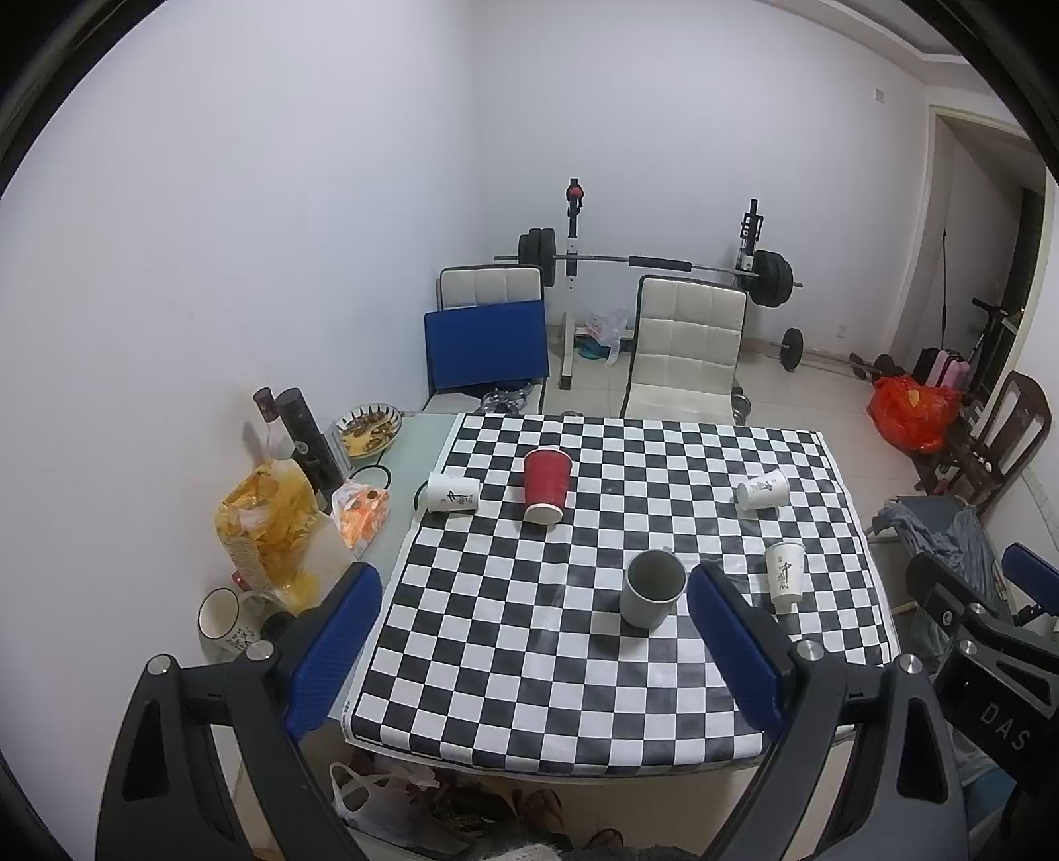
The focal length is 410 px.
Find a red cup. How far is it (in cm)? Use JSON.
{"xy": [547, 485], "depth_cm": 68.6}
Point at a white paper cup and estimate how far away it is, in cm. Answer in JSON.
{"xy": [452, 493], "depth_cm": 69.6}
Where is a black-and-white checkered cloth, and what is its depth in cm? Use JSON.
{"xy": [596, 695], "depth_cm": 48.4}
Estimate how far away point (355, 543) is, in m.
0.64
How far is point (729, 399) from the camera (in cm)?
145.0
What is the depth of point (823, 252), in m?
1.95
